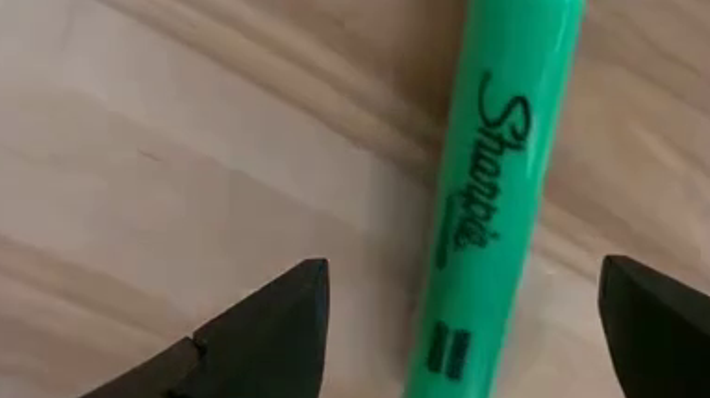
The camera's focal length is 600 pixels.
- In this picture, how far from the camera is the surface at (241, 347)?
A: 73 mm B: 39 mm C: 21 mm D: 139 mm
- A
- Which is farther from the spot the photo was taken from, the surface at (490, 19) or the surface at (60, 106)?
A: the surface at (490, 19) B: the surface at (60, 106)
- B
- What distance is the surface at (215, 200) from the camera at?
A: 121 mm B: 250 mm
- A
